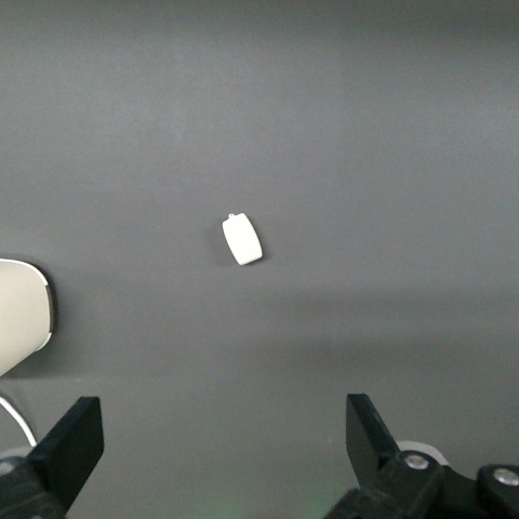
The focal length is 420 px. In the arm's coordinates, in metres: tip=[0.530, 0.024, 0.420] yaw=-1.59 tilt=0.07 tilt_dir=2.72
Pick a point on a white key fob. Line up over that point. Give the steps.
White key fob: at (241, 238)
Spot straight below the gripper: (253, 261)
Error right in the image ≈ -0.015 m
Error up in the image ≈ 0.035 m
Image right, in the arm's axes = (cos(yaw), sin(yaw)) = (cos(-1.59), sin(-1.59)) = (-0.019, -1.000)
Image up, in the arm's axes = (-sin(yaw), cos(yaw)) = (1.000, -0.019)
Move = error right × image right + error up × image up = -0.015 × (-0.019, -1.000) + 0.035 × (1.000, -0.019) = (0.035, 0.014) m
Goal = tip + move = (0.530, 0.024) + (0.035, 0.014) = (0.565, 0.038) m
Distance to move = √(0.035² + 0.014²) = 0.038 m
Lined up already (within 0.02 m)? 0.038 ≥ 0.02, so no
